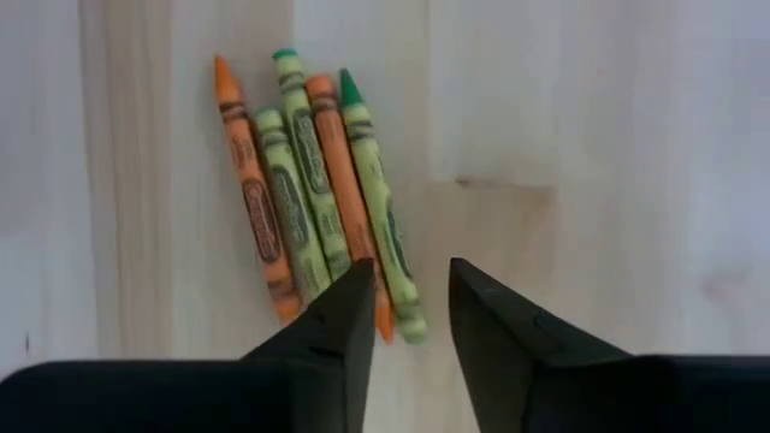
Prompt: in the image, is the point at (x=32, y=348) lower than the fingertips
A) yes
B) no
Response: A)

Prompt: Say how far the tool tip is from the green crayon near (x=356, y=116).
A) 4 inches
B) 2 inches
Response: B)

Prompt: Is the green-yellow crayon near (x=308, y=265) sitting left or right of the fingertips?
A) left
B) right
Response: A)

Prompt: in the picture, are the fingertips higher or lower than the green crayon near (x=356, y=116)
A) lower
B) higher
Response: A)

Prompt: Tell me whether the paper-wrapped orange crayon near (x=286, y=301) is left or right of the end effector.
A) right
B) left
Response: B)

